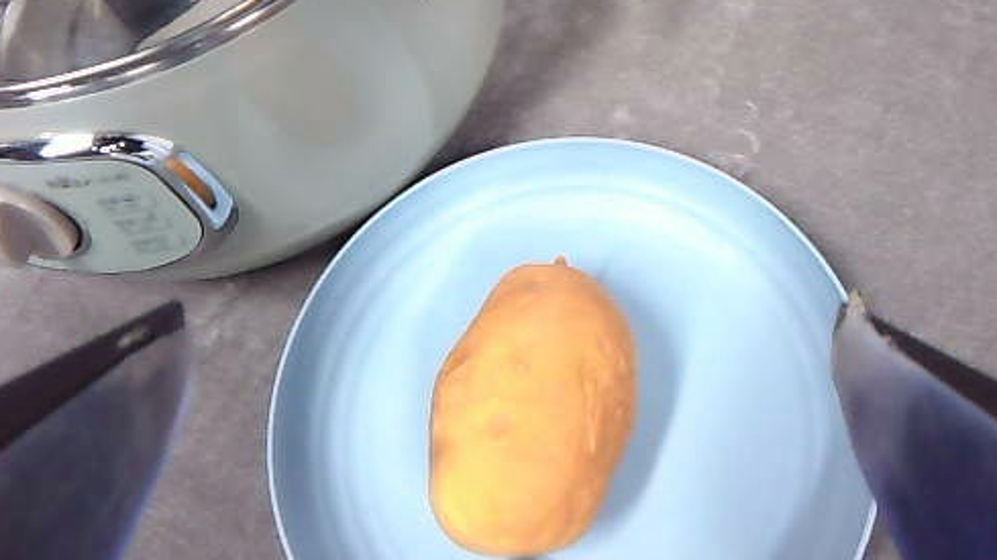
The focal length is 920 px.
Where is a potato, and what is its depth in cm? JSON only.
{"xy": [533, 402], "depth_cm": 26.6}
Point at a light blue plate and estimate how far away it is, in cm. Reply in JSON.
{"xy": [728, 534], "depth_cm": 5.8}
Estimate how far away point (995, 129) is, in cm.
35.8
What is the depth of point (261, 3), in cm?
26.8
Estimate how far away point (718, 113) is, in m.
0.384
